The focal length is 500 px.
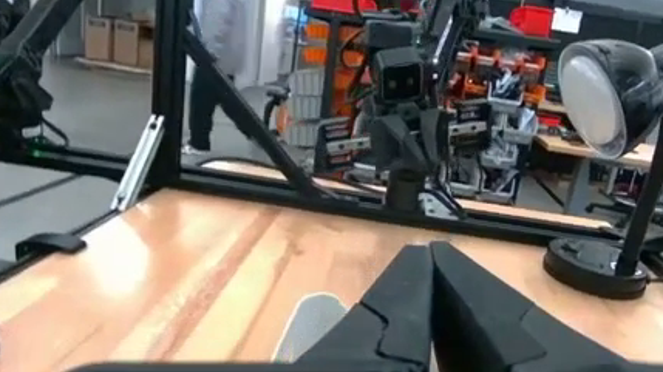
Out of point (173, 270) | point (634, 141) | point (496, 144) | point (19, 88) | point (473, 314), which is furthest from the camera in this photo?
point (496, 144)

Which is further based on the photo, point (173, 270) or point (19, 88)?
point (19, 88)

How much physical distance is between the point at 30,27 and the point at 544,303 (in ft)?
2.538

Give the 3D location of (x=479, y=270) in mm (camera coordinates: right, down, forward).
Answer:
(26, 15, 85)

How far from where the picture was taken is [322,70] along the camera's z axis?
269.4 cm

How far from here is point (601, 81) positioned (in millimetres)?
465

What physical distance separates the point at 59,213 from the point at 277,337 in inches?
102.86

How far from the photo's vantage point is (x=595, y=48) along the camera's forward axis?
1.512ft

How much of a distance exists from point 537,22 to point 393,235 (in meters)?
1.887

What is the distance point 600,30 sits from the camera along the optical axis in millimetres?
4081

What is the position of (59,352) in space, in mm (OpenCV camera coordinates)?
(-197, 121, 384)

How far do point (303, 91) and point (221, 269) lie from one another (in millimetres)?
2367

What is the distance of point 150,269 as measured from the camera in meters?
0.515

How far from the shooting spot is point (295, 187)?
735 millimetres

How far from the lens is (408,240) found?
26.23 inches

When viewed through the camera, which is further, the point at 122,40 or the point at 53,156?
the point at 122,40

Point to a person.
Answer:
[215, 34]

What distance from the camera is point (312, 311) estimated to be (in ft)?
1.102
